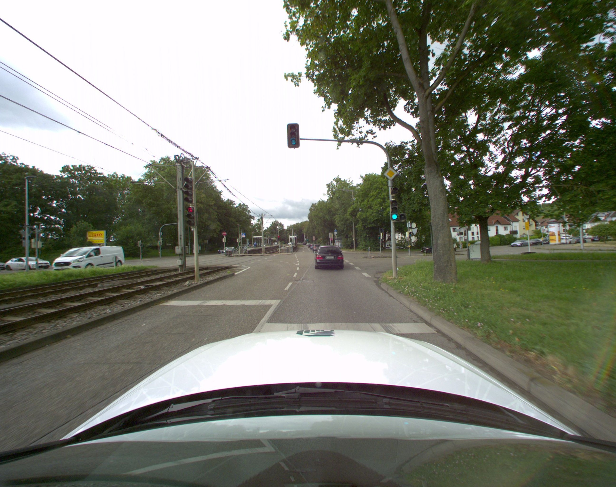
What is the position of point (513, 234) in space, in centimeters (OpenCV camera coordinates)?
(4984, -176, 5695)

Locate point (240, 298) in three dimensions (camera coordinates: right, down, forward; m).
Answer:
(-2.07, 1.61, 6.69)

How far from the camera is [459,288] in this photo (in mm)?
5969

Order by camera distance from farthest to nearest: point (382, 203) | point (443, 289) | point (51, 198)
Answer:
1. point (51, 198)
2. point (382, 203)
3. point (443, 289)

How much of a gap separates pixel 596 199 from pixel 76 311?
15.8m

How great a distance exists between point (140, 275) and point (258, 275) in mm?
8857

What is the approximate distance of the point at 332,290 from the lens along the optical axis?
7.64m

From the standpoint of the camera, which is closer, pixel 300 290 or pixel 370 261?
pixel 300 290

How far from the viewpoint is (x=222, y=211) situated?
6650 centimetres

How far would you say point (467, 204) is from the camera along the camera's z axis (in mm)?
9920

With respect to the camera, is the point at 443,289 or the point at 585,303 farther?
the point at 443,289

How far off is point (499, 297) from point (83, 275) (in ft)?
57.6

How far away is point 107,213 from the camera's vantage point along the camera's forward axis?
47387 millimetres

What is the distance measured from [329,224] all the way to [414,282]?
52576 millimetres

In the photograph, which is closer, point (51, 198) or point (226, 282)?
point (226, 282)

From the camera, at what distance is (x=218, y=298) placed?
6.72 meters

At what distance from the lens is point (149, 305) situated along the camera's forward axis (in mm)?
5981

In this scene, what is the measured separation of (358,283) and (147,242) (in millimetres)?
44631

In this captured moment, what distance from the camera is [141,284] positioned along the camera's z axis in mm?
9937

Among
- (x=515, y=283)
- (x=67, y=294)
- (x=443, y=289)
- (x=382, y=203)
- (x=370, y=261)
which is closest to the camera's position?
(x=443, y=289)

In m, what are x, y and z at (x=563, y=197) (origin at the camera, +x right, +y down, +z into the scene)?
(8.32, -1.44, 7.64)

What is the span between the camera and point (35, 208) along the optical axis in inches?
1495

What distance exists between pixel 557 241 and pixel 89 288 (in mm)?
61720
